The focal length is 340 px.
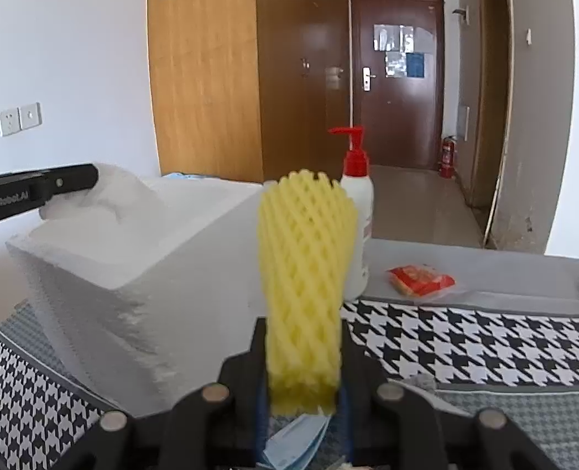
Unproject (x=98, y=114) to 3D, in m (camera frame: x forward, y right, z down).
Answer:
(1.217, -0.820, -0.515)

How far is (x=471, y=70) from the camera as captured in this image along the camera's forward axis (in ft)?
8.15

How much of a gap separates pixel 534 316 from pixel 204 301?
1.260 feet

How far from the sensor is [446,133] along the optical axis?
3.41 meters

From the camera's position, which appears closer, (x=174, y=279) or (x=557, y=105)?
(x=174, y=279)

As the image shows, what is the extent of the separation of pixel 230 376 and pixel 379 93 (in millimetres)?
3882

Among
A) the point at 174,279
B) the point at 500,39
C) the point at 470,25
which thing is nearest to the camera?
the point at 174,279

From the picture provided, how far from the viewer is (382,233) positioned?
7.417 ft

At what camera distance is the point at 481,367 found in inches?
11.04

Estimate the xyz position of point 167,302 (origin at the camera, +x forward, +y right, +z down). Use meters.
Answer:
(0.197, -0.075, 0.041)

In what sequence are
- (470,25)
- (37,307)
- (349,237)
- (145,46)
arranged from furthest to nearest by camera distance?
(470,25), (145,46), (37,307), (349,237)

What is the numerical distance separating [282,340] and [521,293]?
43.1 centimetres

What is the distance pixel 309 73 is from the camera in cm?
202.4

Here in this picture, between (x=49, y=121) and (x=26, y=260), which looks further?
(x=49, y=121)

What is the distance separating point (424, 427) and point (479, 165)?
2.87 m

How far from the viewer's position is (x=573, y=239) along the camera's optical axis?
1.05 metres

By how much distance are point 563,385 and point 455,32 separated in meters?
3.84

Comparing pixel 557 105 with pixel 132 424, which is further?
pixel 557 105

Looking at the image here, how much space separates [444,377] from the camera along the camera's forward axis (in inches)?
11.02

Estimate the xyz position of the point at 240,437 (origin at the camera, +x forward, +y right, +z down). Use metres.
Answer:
(0.069, -0.012, 0.047)

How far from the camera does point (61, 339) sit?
239 millimetres

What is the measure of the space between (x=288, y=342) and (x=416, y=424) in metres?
0.04

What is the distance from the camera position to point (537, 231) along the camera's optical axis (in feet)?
4.00
